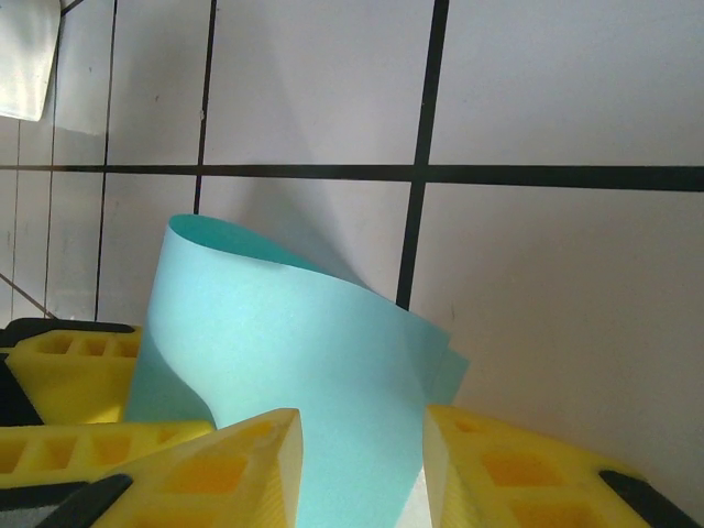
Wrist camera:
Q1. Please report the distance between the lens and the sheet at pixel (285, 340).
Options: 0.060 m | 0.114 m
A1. 0.114 m

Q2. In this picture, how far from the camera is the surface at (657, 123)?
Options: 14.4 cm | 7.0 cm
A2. 7.0 cm

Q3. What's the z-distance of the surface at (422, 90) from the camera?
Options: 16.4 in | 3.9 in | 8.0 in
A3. 3.9 in

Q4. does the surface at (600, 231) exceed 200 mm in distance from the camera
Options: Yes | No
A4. No

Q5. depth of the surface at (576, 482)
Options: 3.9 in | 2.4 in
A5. 2.4 in

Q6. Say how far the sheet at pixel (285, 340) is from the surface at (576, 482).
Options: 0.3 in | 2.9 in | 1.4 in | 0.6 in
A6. 2.9 in

